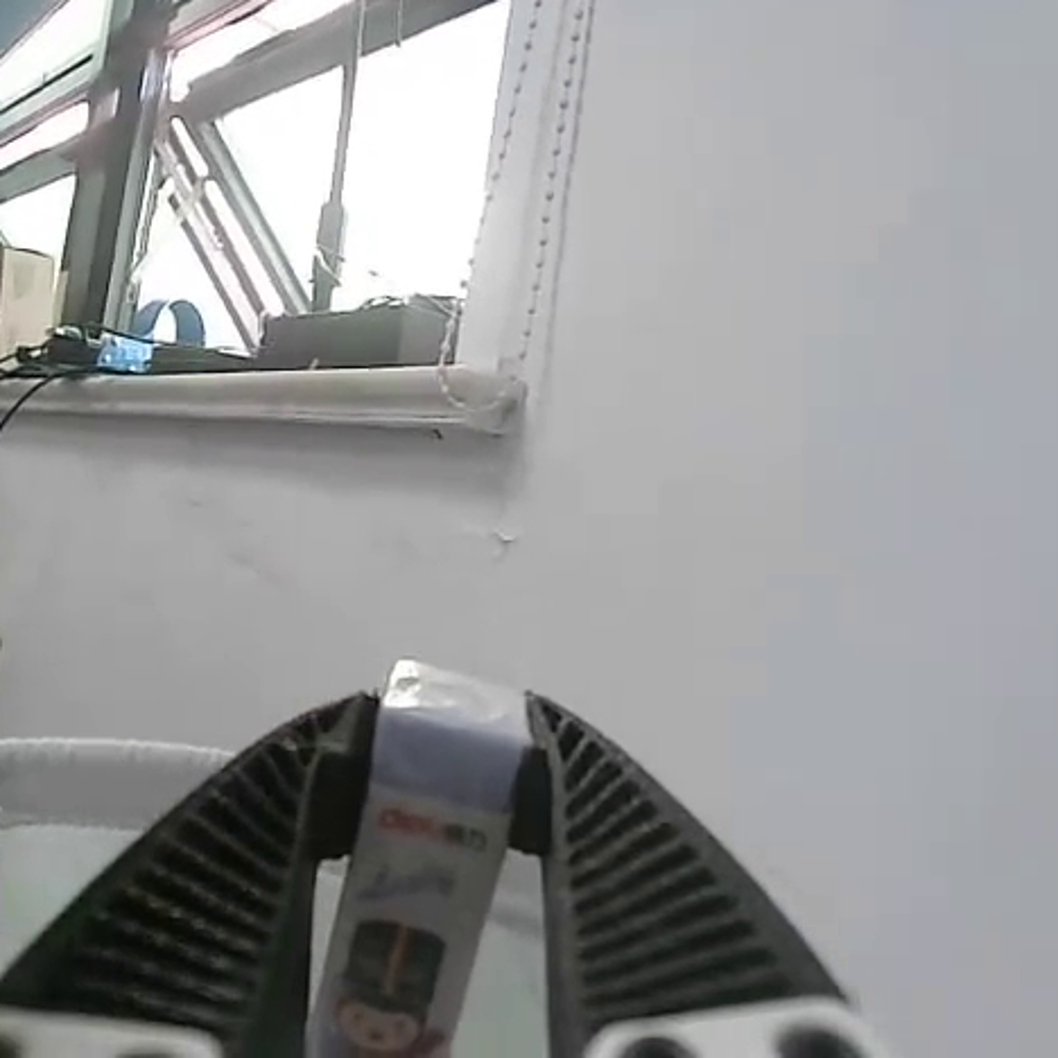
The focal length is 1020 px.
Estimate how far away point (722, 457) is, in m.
0.439
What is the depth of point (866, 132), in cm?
40.9
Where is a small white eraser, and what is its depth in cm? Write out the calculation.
Pixel: (426, 880)
Edges: (351, 857), (495, 888)
Span in the image = √((495 − 351)² + (888 − 857)²) = 147 px
True span ≈ 1.7 cm
Depth = focal length × true span ÷ span in the image = 1020 × 1.7 ÷ 147 = 11.8 cm
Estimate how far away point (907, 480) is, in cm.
38.1
